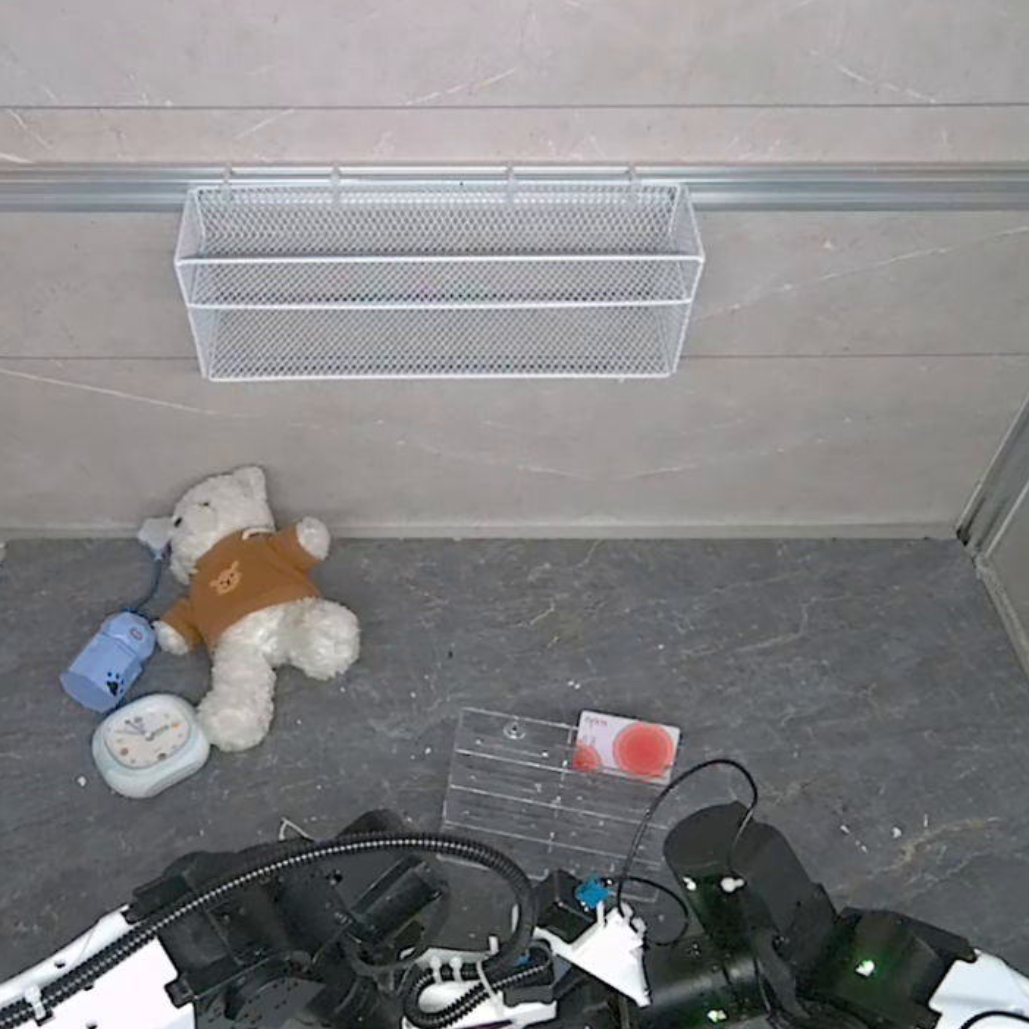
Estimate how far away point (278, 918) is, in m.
0.527
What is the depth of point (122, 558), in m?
1.212
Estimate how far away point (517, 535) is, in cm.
123.8
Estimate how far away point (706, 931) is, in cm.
63.9
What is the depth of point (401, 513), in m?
1.252
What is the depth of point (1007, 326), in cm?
106.4
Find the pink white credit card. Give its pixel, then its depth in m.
(604, 743), 0.944 m
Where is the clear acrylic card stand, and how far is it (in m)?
(514, 769), 0.969 m
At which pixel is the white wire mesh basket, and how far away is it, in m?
(323, 294), 0.901 m
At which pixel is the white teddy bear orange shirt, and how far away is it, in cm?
(245, 604), 106.7 cm
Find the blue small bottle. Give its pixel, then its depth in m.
(103, 673), 1.046 m
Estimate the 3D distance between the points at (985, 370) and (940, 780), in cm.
42.8
